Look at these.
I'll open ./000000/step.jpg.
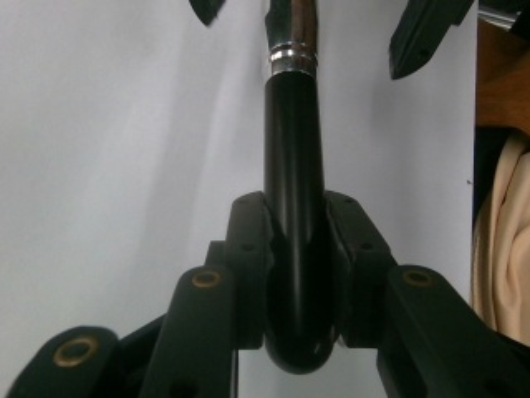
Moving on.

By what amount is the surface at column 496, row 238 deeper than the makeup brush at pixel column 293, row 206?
13.9 centimetres
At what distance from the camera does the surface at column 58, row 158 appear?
15.9 centimetres
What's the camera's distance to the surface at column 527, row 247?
22.6 centimetres
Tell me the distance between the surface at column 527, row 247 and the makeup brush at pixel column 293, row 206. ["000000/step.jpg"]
20.6 centimetres
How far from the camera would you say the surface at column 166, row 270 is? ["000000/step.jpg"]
15.0 centimetres
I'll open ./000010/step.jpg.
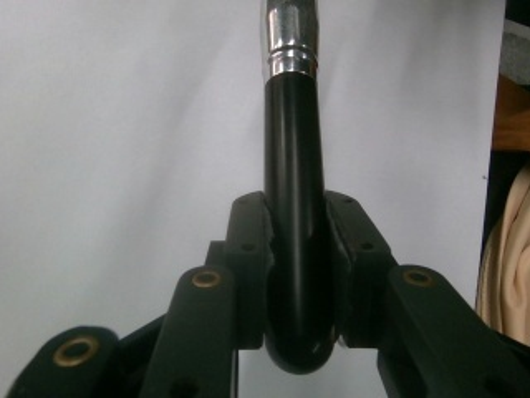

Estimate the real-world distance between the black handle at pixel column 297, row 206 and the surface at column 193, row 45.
17.2 centimetres
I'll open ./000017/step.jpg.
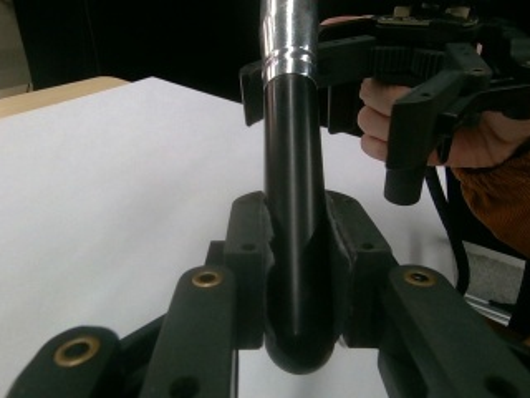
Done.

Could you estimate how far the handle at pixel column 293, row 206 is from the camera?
9.0 centimetres
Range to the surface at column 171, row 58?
117.0 centimetres
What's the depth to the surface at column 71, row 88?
57.3 centimetres
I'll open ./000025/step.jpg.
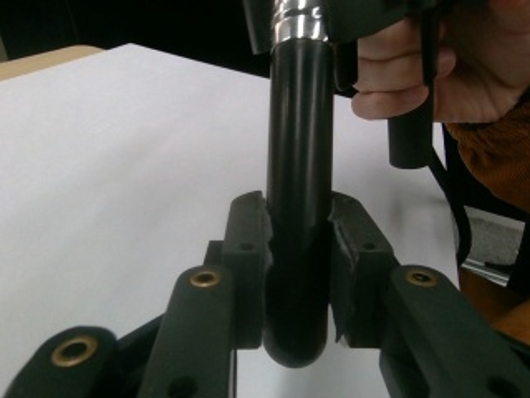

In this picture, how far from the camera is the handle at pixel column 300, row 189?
8.3 centimetres
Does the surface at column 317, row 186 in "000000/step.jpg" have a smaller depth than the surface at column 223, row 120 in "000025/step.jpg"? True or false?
true
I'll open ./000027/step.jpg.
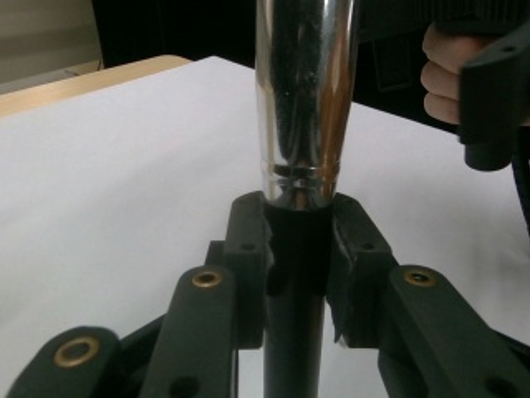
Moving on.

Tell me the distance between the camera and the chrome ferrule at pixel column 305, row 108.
6.6 centimetres
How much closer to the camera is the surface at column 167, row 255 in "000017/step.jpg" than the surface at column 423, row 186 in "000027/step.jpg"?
10.6 centimetres
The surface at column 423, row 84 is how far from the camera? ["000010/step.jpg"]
24.1 centimetres
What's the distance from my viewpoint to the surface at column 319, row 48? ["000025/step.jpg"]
8.2 centimetres
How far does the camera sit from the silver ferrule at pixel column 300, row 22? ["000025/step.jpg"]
8.4 centimetres
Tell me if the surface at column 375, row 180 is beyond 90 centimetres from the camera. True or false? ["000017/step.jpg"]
false
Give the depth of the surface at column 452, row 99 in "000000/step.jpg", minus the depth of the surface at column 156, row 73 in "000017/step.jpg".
-103.3 centimetres
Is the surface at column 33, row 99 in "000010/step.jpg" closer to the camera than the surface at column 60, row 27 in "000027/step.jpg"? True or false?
true
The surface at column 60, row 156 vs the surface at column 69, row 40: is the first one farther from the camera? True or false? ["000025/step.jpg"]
false
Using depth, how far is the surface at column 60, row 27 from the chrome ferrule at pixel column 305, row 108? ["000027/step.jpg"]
181.9 centimetres
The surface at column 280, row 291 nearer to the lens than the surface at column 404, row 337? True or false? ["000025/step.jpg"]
false
